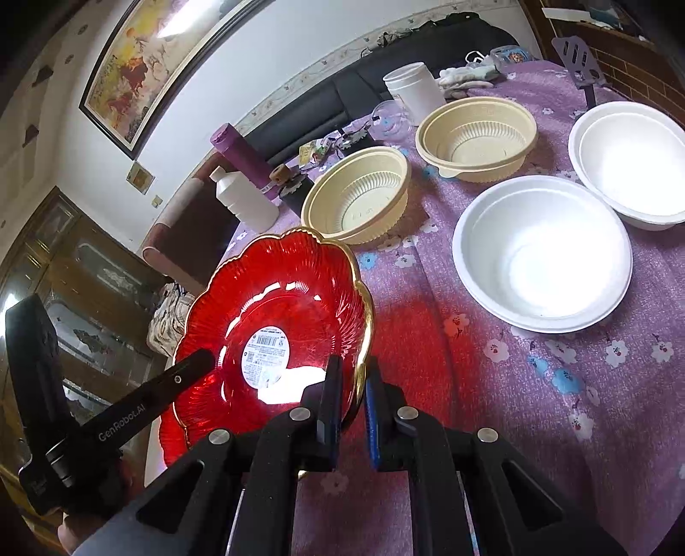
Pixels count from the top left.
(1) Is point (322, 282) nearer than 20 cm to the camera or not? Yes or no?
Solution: Yes.
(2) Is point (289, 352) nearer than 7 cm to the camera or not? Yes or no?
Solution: No.
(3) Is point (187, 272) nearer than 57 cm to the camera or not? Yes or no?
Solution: No.
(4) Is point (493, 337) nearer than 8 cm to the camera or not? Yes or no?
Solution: No.
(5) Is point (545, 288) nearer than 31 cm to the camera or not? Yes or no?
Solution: Yes.
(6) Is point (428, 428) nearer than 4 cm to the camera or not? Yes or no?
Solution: No.
